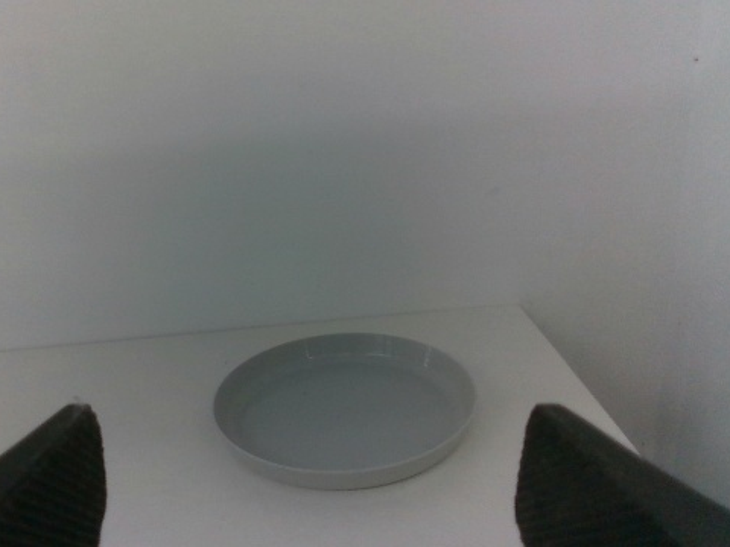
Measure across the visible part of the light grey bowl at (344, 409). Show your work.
Real size ~ 18.1 cm
Edge pixels: (215, 411), (472, 411)
Apparent size = 472 - 215 = 257 px
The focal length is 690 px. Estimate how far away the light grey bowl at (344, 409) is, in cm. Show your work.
Distance = focal length * real size / apparent size = 690 * 18.1 / 257 = 48.6 cm
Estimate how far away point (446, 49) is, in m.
0.57
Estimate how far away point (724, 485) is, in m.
0.57
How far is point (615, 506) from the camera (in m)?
0.09
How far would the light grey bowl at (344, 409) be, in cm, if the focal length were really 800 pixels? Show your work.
Distance = focal length * real size / apparent size = 800 * 18.1 / 257 = 56.3 cm
